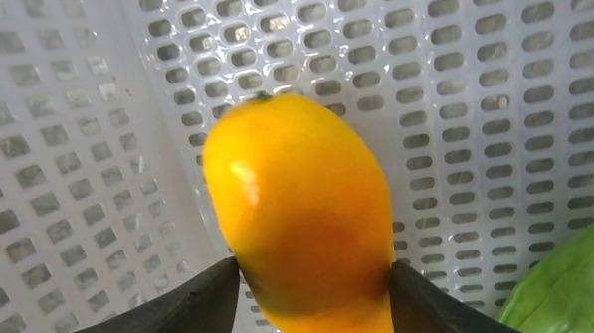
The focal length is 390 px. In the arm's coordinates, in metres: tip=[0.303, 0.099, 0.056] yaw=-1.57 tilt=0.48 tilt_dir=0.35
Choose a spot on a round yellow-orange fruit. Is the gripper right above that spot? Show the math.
Round yellow-orange fruit: at (299, 192)
Spot straight below the gripper: (312, 269)
Gap right in the picture ≈ 0.000 m
Gap up in the picture ≈ 0.036 m
Picture right, in the arm's axes = (cos(yaw), sin(yaw)) = (cos(-1.57), sin(-1.57)) = (0.001, -1.000)
Picture up, in the arm's axes = (-sin(yaw), cos(yaw)) = (1.000, 0.001)
Move = gap right × picture right + gap up × picture up = 0.000 × (0.001, -1.000) + 0.036 × (1.000, 0.001) = (0.036, 0.000) m
Target = tip + move = (0.303, 0.099) + (0.036, 0.000) = (0.339, 0.099) m
Distance to move = √(0.036² + 0.000²) = 0.036 m
Lined up (within 0.02 m)? 0.036 ≥ 0.02, so no
